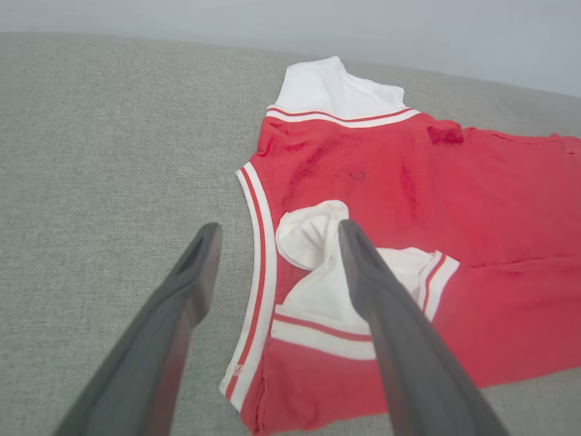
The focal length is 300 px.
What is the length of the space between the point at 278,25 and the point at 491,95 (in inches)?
13.86

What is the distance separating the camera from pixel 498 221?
26.4 cm

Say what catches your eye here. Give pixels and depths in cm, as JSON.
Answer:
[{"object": "garment", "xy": [454, 200], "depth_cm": 26.6}]

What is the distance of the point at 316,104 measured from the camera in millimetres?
290

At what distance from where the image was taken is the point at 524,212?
0.912 ft

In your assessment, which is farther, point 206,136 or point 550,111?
point 550,111

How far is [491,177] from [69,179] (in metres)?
0.37

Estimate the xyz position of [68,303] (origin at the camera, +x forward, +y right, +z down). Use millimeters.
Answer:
(174, -130, 50)

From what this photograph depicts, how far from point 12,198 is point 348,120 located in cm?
27.8

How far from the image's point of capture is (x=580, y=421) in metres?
0.20

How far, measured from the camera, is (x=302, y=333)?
176 millimetres

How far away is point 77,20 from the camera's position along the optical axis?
1.477 ft

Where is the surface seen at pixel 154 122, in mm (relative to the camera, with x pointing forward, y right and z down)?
(256, -118, -84)

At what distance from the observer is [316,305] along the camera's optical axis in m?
0.18

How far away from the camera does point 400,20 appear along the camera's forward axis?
1.659 ft

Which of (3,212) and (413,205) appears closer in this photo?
(3,212)

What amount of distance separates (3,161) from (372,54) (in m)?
0.57

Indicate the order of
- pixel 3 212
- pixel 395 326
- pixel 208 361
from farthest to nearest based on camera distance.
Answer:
pixel 3 212 > pixel 208 361 > pixel 395 326
